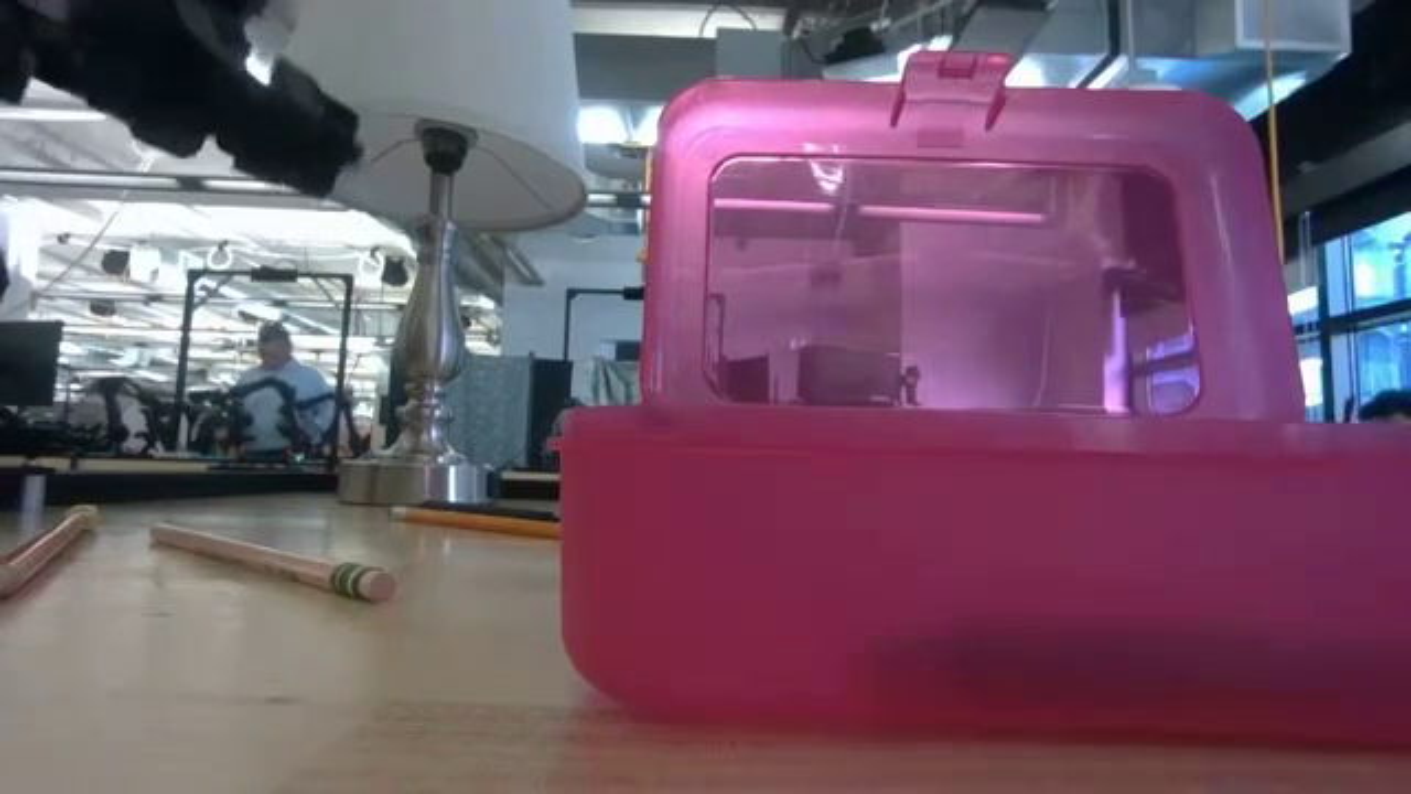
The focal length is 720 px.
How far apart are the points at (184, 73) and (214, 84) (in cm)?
1.6
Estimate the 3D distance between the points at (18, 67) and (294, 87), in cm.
10.2
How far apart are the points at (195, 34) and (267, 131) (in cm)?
4.7
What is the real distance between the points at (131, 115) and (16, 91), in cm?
15.2
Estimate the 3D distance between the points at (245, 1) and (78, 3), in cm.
6.5
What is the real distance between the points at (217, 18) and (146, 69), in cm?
7.0
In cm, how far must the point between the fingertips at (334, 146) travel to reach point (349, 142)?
1.5
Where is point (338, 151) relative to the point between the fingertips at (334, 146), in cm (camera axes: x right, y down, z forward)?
-0.5, -0.3, 1.4
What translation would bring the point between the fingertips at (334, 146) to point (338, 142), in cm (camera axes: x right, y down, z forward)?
-0.5, -0.7, 1.4
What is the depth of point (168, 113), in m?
0.29
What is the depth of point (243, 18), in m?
0.35
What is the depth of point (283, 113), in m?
0.29
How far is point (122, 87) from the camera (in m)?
0.28
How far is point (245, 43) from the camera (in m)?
0.35
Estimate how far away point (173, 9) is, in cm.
28.6
